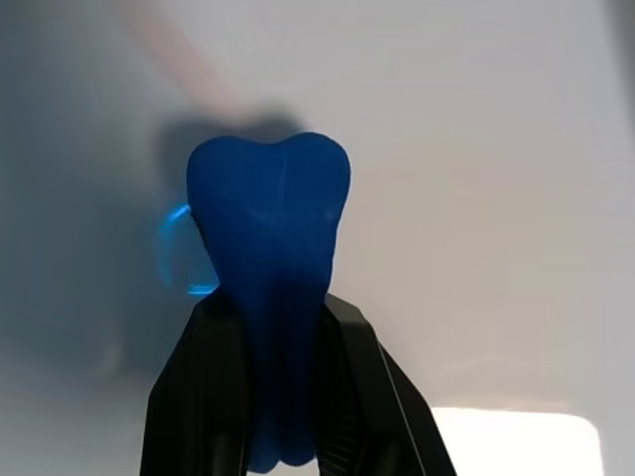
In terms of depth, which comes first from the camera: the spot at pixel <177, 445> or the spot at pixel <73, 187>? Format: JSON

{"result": "spot at pixel <177, 445>"}

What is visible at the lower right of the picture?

A bright white patch with a rounded corner

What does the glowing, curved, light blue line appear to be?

A reflection of light

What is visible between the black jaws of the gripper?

A smooth blue bone-like shape

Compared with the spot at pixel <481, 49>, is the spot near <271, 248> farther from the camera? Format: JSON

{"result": false}

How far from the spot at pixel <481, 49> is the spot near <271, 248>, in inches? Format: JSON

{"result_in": 3.5}

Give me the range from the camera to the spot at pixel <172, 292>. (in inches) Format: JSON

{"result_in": 6.0}

